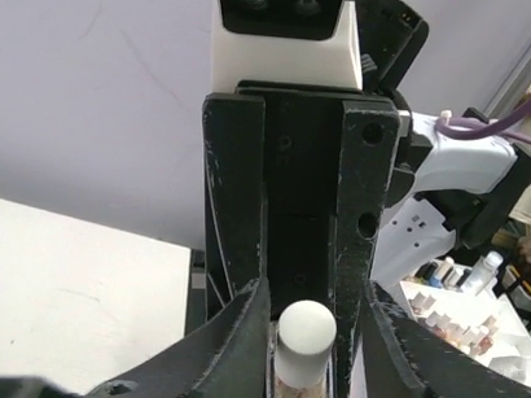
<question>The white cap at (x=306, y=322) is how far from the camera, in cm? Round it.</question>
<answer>14 centimeters</answer>
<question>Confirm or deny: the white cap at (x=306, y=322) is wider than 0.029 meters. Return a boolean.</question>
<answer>false</answer>
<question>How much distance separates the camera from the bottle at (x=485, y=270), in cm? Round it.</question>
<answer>94 centimeters</answer>
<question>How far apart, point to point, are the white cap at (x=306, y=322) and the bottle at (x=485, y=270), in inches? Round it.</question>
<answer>34 inches</answer>
